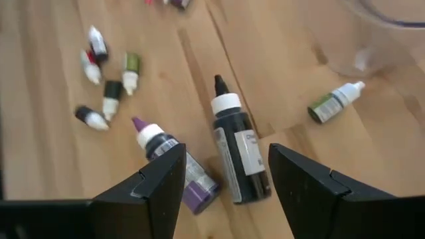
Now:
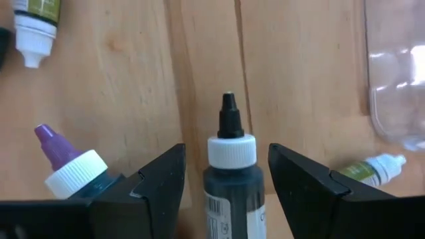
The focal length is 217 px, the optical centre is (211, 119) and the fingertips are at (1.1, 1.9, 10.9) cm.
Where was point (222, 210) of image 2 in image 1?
[220, 134]
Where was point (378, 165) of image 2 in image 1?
[337, 92]
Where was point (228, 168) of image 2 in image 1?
[222, 109]
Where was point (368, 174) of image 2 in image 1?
[327, 98]
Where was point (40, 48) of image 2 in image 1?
[132, 84]
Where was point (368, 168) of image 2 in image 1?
[329, 95]
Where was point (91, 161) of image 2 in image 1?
[154, 128]
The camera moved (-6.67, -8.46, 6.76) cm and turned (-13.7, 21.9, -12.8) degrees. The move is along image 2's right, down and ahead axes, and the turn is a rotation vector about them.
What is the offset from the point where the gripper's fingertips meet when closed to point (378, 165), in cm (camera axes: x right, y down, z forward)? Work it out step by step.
Match in image 1: (337, 92)
Lens distortion: small
With the camera's turn undone = (337, 92) rotated by (13.7, -21.9, 12.8) degrees = (254, 62)
Disparity in x = 254 - 378 = -124 px
Pixels from centre = 254 - 211 = 43 px
Depth = (focal length * move right - pixels from centre * move ahead) / disparity = (217 * (-6.67) - 43 * 6.76) / (-124) = (-1447.39 - 290.68) / (-124) = -1738.07 / (-124) = 14.0 cm
Right of the camera = (x - centre x) * depth / focal length = (378 - 211) * 14.0 / 217 = 10.8 cm
Down from the camera = (y - centre y) * depth / focal length = (165 - 119) * 14.0 / 217 = 3.0 cm
From the fingertips = (right, down, depth) - fingertips = (10.8, 3.0, 14.0) - (1.1, 1.9, 10.9) = (9.7, 1.1, 3.1) cm
Between the fingers? no
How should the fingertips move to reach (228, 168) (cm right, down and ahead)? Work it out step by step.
Match in image 1: (222, 109)
Lens distortion: small
With the camera's turn undone = (222, 109) rotated by (13.7, -21.9, 12.8) degrees = (144, 46)
Disparity in y = 46 - 168 = -122 px
Pixels from centre = 46 - 119 = -73 px
Depth = (focal length * move down - pixels from centre * move ahead) / disparity = (217 * (-8.46) - (-73) * 6.76) / (-122) = (-1835.82 - (-493.48)) / (-122) = -1342.34 / (-122) = 11.0 cm
Right of the camera = (x - centre x) * depth / focal length = (228 - 211) * 11.0 / 217 = 0.9 cm
Down from the camera = (y - centre y) * depth / focal length = (168 - 119) * 11.0 / 217 = 2.5 cm
From the fingertips = (right, down, depth) - fingertips = (0.9, 2.5, 11.0) - (1.1, 1.9, 10.9) = (-0.2, 0.6, 0.1) cm
Between the fingers? yes
